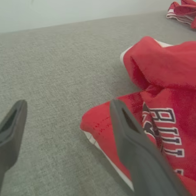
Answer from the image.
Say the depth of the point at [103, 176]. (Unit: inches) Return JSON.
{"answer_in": 5.7}

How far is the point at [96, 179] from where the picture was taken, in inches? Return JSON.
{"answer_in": 5.6}

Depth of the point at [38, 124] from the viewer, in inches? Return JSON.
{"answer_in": 6.5}

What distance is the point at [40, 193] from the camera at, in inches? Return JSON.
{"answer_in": 5.0}

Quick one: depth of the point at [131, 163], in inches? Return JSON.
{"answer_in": 3.2}

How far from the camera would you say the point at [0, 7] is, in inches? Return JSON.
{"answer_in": 15.9}

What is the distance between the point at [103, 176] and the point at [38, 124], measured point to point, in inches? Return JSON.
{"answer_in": 2.6}

